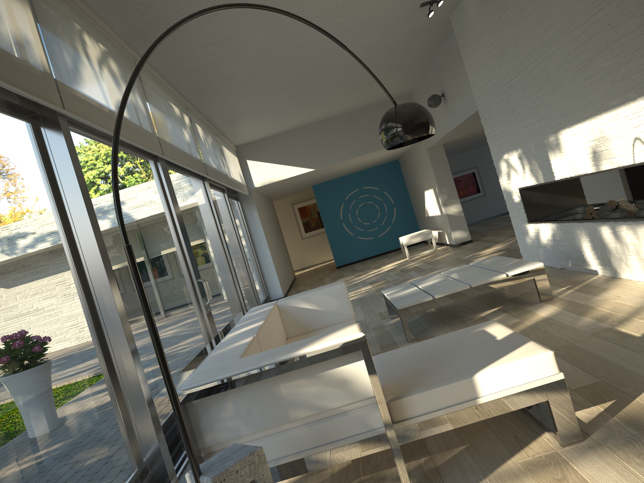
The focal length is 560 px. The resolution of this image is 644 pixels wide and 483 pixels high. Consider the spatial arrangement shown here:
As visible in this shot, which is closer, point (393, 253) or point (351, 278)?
point (351, 278)

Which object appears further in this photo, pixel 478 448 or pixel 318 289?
pixel 318 289

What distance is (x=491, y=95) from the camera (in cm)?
607

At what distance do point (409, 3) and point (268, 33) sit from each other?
1530 mm

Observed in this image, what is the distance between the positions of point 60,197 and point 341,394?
73.3 inches

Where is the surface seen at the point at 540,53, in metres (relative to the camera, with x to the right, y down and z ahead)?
(1.83, -1.52, 4.68)

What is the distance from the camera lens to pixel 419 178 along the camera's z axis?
40.0 feet

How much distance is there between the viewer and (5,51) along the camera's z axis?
2536mm

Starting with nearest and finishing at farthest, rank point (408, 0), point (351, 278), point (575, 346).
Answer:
point (575, 346)
point (408, 0)
point (351, 278)

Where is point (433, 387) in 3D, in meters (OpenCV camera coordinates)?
(0.43, 0.59, 2.17)

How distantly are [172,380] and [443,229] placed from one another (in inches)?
397

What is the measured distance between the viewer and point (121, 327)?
117 inches

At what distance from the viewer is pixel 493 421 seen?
2.57 metres

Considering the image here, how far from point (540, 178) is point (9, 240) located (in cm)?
467

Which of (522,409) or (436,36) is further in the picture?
(436,36)

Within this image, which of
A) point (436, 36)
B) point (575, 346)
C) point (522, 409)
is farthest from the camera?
point (436, 36)

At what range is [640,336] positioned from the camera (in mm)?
3087

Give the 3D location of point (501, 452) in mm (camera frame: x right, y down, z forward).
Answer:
(729, 886, 2265)

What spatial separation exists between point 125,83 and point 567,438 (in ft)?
12.7

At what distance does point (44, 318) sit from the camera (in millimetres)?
2479

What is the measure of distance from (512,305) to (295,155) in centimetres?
664

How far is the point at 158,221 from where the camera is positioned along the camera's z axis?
4.37m

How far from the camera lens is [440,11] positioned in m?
6.33
